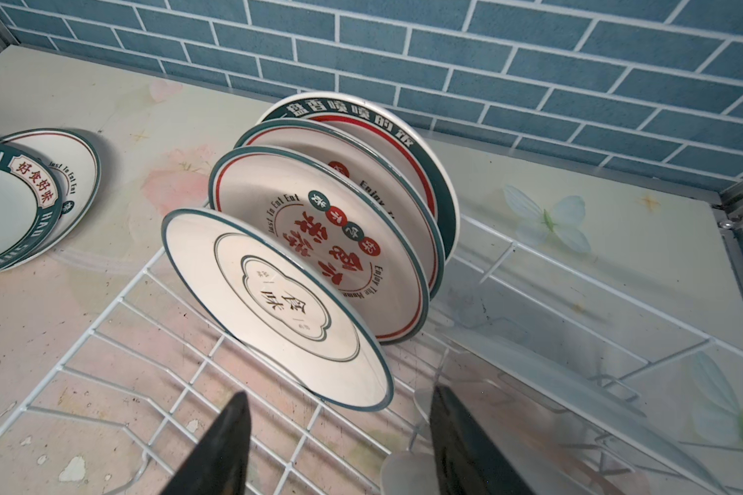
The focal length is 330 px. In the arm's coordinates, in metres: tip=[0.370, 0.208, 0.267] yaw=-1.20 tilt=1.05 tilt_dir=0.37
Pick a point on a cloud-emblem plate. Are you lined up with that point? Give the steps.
Cloud-emblem plate: pixel (270, 310)
Where the gripper would land if lowered straight down: (332, 438)
Gap right in the picture: about -0.050 m
Gap up in the picture: about 0.079 m
Picture right, in the arm's axes = (cos(yaw), sin(yaw)) = (cos(-1.20), sin(-1.20)) = (0.362, -0.932)
Picture up, in the arm's axes = (-sin(yaw), cos(yaw)) = (0.932, 0.362)
Move = gap right * picture right + gap up * picture up = -0.050 * (0.362, -0.932) + 0.079 * (0.932, 0.362) = (0.056, 0.075) m
Goal = tip + move = (0.370, 0.208) + (0.056, 0.075) = (0.426, 0.283) m
Length of the move = sqrt(0.056^2 + 0.075^2) = 0.094 m
Lined up (within 0.02 m)? 0.094 >= 0.02, so no
